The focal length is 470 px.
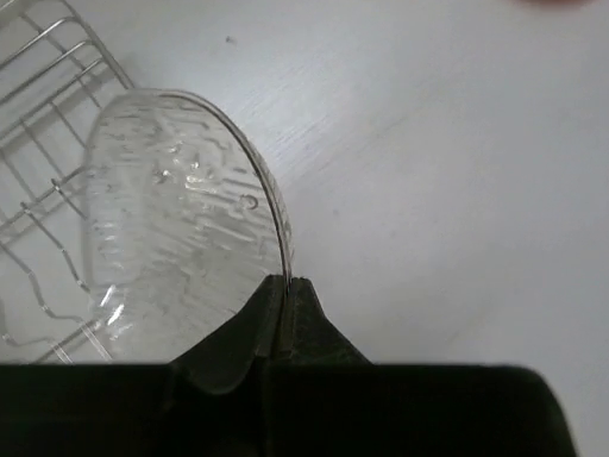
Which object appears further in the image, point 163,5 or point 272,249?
point 163,5

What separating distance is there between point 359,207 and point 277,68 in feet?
0.461

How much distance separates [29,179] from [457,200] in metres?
0.383

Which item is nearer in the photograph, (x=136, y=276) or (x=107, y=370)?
(x=107, y=370)

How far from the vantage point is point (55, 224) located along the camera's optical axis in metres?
0.421

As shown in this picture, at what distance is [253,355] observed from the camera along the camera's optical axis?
8.3 cm

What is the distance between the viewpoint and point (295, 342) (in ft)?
0.296

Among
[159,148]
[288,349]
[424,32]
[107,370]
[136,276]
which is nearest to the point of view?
[107,370]

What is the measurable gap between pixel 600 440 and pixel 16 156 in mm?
579

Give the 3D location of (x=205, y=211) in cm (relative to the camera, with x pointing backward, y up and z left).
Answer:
(-19.5, 0.7, 4.1)

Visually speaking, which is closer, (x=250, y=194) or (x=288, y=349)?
(x=288, y=349)

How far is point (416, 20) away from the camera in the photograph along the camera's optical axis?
401 millimetres

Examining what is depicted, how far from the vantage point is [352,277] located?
0.410m

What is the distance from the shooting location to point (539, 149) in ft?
1.306

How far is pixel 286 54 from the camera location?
407mm

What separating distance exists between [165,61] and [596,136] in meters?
0.378

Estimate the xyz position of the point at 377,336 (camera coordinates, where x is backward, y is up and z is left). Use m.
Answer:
(-0.410, -0.095, -0.064)

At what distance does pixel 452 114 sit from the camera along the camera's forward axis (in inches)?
15.81

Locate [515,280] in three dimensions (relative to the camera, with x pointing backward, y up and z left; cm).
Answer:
(-40.2, -4.5, -18.3)

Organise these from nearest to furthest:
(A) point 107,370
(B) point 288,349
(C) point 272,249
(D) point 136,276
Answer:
(A) point 107,370 → (B) point 288,349 → (C) point 272,249 → (D) point 136,276

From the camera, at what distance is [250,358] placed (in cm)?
8.2

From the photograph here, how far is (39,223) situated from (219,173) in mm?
312

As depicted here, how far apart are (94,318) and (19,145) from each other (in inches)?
6.71
